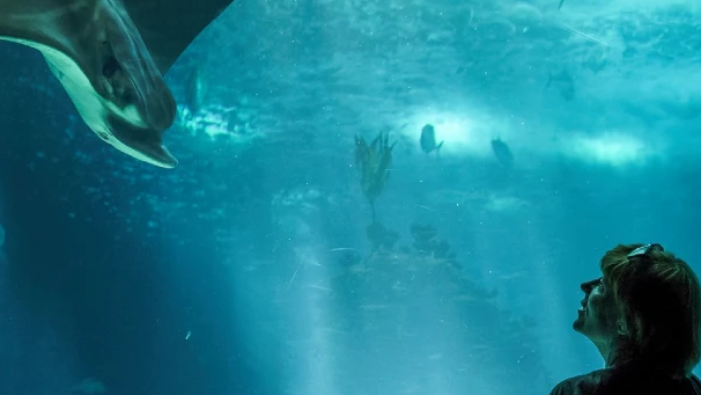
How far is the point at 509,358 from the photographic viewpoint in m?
27.8

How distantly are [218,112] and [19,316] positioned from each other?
696 centimetres

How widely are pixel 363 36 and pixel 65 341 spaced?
33.2ft

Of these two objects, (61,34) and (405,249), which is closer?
(61,34)

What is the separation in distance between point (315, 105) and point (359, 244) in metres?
7.08

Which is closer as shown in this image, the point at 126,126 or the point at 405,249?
the point at 126,126

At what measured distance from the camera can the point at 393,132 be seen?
1701 centimetres

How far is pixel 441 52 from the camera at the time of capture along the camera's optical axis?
46.3ft

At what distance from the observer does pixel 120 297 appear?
17.9 meters

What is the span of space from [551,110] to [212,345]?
10.6 metres

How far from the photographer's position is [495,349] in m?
27.0

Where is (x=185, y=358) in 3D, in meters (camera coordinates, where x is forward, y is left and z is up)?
(19.34, 3.97, -3.92)

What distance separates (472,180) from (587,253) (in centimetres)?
699

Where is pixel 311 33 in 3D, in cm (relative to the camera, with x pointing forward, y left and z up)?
(1314, 66, 291)

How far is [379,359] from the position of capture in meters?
26.5

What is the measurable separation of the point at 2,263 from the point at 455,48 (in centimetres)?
1090

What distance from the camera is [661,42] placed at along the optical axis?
1430 cm

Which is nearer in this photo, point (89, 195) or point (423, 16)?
point (423, 16)

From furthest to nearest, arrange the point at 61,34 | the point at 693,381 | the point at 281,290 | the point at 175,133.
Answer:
the point at 281,290, the point at 175,133, the point at 61,34, the point at 693,381

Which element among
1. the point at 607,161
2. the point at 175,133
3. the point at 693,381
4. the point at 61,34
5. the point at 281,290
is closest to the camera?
the point at 693,381

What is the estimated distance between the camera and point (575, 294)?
26.9 meters

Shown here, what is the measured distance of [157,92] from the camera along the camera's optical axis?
3571 mm

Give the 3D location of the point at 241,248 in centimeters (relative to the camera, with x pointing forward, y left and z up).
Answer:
(2141, 296, -137)
